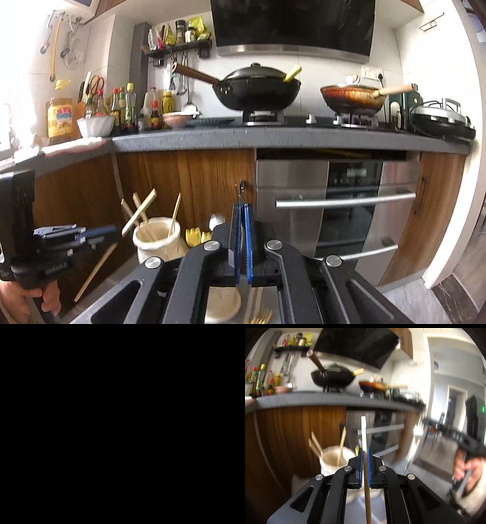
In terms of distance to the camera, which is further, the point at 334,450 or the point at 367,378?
the point at 367,378

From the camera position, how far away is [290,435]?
1.027 ft

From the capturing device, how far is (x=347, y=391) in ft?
3.308

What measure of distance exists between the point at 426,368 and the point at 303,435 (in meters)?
1.480

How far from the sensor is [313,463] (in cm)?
42.6

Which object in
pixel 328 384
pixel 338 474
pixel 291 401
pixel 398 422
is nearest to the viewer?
pixel 338 474

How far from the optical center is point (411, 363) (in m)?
1.020

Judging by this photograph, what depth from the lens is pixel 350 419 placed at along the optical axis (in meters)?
0.492

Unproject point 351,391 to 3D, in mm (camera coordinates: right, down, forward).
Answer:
(-173, -425, 1039)

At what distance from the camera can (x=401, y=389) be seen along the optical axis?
1262 mm

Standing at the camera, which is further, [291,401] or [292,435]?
[292,435]

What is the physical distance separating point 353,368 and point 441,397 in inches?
99.63

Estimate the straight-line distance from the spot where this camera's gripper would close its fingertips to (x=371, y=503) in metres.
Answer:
0.219

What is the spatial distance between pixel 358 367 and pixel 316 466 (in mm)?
1128

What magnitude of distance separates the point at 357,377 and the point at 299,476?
1.135 metres

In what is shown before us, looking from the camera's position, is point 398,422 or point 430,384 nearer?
point 398,422

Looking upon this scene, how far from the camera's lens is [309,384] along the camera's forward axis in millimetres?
727

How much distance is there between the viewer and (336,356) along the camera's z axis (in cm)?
72.5

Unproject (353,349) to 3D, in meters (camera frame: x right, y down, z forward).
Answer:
(-0.128, -0.824, 0.721)

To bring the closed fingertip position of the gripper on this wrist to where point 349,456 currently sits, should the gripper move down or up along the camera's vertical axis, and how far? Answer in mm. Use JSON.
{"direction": "down", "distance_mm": 35}

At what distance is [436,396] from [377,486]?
3004 mm

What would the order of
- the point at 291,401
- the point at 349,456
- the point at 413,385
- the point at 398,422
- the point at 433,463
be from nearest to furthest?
the point at 349,456 → the point at 291,401 → the point at 398,422 → the point at 413,385 → the point at 433,463

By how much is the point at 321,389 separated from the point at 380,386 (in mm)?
592

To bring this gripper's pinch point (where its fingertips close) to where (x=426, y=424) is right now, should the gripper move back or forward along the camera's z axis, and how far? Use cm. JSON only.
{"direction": "forward", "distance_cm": 4.1}

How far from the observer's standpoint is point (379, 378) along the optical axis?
3.992 ft

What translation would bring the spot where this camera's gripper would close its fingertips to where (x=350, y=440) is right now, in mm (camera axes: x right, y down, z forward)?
(-90, 38, 400)

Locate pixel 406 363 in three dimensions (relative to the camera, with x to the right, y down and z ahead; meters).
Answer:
(0.628, -0.983, 1.089)
